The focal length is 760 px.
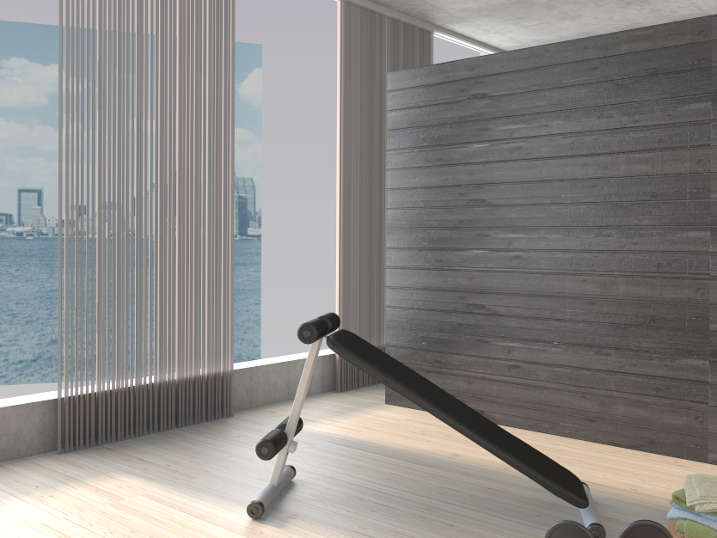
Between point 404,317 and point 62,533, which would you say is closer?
point 62,533

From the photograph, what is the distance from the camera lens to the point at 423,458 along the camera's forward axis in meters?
3.74

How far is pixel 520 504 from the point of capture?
309cm

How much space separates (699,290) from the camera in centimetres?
366

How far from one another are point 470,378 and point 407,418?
1.47ft

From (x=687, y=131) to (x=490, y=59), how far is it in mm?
1219

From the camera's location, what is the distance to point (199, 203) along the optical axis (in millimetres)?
4364

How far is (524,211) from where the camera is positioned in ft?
14.0

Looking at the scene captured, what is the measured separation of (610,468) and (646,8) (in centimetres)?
354

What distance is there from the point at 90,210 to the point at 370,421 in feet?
97.6

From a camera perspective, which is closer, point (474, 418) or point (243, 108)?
point (474, 418)

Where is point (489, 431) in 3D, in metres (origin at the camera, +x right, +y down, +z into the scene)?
(0.51, 0.62, 2.96)

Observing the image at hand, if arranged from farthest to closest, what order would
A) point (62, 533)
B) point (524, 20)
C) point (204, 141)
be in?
point (524, 20), point (204, 141), point (62, 533)

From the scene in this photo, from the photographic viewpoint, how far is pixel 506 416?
14.4 ft

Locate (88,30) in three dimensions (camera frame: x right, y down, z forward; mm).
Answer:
(-1358, -1199, 3806)

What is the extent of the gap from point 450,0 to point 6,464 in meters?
4.03

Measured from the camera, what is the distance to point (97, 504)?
10.1 ft

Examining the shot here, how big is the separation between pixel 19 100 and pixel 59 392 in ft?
100

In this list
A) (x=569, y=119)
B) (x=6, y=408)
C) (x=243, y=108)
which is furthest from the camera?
(x=243, y=108)

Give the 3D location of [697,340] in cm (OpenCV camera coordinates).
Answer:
(164, 35, 368)

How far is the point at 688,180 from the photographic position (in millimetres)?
3683

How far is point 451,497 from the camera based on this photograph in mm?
3181

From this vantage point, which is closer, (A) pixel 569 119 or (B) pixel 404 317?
(A) pixel 569 119
